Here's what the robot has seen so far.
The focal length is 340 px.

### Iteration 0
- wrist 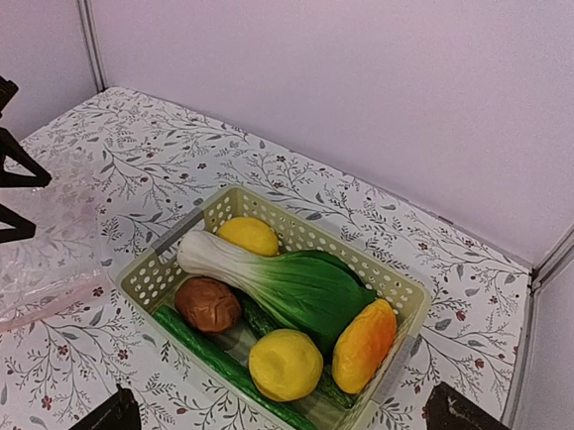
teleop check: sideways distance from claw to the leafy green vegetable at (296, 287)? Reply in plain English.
From here, 2.0 cm right.
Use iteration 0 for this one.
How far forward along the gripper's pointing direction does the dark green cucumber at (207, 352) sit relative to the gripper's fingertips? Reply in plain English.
19.6 cm or so.
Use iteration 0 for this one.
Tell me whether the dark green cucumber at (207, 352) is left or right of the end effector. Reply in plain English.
Left, that's it.

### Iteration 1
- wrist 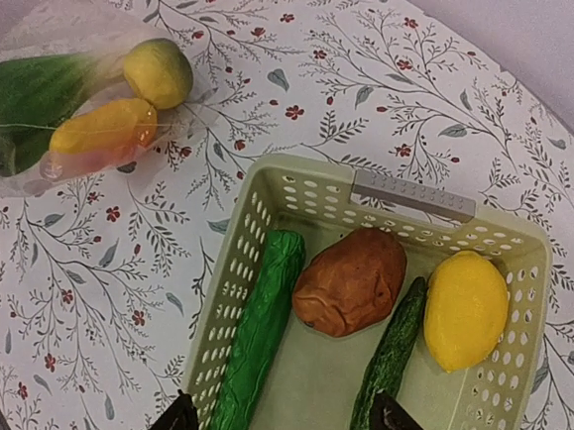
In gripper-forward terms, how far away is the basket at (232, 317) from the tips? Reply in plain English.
11.9 cm.

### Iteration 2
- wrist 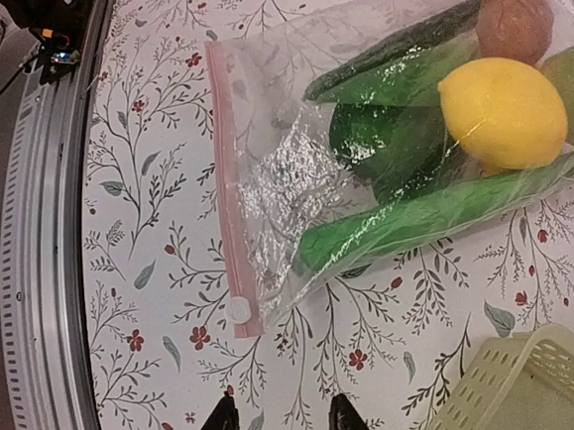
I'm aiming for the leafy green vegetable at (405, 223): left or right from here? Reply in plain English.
Confirmed: right.
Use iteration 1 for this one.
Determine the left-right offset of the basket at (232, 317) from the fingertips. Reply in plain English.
That's 3.2 cm left.
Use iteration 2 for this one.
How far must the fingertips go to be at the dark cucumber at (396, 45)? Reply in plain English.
It measures 24.4 cm.
